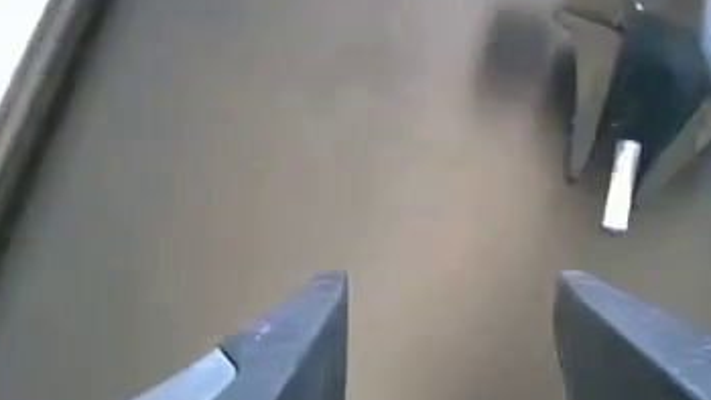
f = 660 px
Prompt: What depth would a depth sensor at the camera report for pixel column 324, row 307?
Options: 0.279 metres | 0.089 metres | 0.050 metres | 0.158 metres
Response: 0.089 metres

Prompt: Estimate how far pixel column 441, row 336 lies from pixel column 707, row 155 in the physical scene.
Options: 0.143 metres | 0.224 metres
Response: 0.143 metres

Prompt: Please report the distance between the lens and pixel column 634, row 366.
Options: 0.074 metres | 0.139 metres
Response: 0.074 metres

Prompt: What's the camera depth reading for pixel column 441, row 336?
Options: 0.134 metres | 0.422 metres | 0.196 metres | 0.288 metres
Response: 0.288 metres

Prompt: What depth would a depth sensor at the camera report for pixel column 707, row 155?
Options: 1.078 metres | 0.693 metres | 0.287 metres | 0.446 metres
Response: 0.287 metres

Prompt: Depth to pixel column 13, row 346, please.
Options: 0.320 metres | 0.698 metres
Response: 0.320 metres

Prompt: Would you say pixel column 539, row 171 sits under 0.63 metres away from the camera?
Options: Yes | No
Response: Yes

